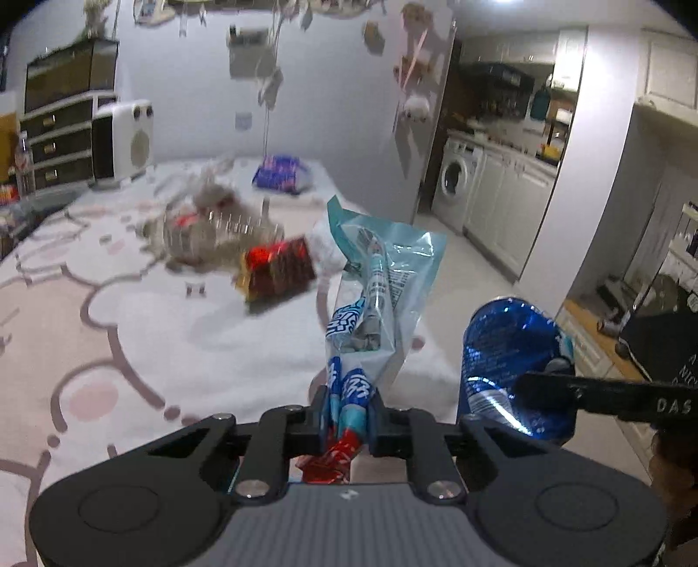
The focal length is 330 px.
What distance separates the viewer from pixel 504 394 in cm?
18.6

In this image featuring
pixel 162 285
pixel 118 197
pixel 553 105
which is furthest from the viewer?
pixel 553 105

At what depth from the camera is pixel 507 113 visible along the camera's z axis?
2451mm

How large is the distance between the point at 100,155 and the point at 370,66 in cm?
87.8

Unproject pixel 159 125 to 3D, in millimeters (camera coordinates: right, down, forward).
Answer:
(-654, -667, 841)

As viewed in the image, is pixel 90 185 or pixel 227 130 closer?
pixel 90 185

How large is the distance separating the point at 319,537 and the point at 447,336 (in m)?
1.64

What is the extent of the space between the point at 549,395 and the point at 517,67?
3.08 meters

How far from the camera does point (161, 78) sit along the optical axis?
0.73m

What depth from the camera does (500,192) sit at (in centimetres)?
218.1

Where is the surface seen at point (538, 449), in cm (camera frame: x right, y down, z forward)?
(5.1, 3.5, 7.1)

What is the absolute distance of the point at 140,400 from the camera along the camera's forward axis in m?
0.22

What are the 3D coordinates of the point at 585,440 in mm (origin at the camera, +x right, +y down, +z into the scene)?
(1082, 560, 1121)

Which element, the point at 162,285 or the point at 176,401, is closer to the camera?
the point at 176,401

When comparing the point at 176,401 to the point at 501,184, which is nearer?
the point at 176,401

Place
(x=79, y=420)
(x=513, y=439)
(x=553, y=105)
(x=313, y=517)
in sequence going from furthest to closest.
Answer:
(x=553, y=105)
(x=79, y=420)
(x=513, y=439)
(x=313, y=517)

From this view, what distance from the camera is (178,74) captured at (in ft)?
2.45

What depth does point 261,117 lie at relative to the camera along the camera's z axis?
0.92 m

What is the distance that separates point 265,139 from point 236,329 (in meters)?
0.93

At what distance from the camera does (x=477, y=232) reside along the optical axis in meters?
2.55

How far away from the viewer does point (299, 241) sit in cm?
36.0

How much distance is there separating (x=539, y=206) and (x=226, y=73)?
1936mm

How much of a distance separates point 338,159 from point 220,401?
41.08 inches
